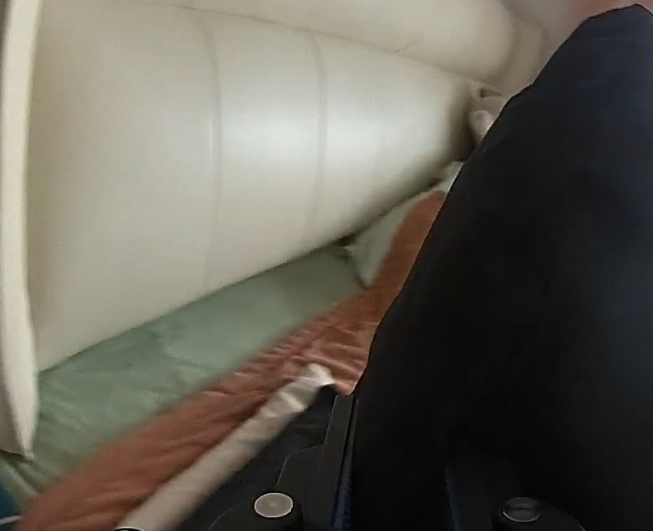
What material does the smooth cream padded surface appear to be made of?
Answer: Leather or imitation leather
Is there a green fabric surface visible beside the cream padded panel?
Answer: Yes, there is.
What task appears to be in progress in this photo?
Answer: Apparently handling dark fabric over a bed
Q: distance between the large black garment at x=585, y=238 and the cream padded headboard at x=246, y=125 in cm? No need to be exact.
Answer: 52 centimeters
